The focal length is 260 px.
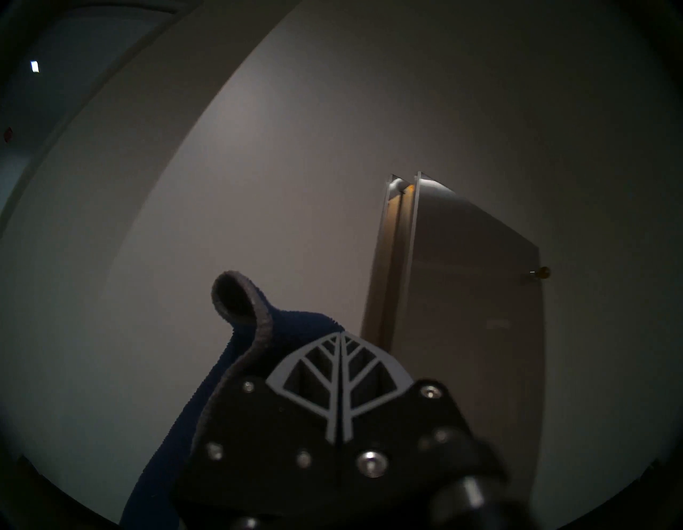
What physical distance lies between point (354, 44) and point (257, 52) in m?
0.238

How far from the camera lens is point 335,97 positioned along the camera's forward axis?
0.423 meters

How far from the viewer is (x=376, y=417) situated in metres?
0.069

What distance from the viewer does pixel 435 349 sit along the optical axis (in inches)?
11.83

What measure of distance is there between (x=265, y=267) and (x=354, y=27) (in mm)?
614

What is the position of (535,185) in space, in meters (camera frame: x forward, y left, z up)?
(0.629, -0.521, 0.217)

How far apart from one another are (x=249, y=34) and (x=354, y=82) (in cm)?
57.3

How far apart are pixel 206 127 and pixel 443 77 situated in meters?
0.630

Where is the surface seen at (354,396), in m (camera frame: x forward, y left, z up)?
(0.085, -0.005, -0.044)

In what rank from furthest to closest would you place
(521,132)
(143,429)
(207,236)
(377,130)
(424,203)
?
(521,132), (377,130), (424,203), (207,236), (143,429)

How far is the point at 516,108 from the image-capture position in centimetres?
75.3

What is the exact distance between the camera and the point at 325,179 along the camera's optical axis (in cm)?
36.6

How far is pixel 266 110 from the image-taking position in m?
0.355

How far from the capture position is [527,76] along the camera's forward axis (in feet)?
2.495

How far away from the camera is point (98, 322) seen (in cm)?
21.0

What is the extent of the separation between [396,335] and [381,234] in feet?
0.492

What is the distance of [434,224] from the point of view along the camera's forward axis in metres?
0.357

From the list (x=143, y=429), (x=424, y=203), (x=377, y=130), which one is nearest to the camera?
(x=143, y=429)

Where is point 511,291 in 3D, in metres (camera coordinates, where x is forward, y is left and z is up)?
(0.399, -0.278, -0.041)

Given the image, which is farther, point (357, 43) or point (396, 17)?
point (396, 17)

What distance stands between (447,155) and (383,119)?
0.156 m

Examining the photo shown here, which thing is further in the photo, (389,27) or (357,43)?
(389,27)
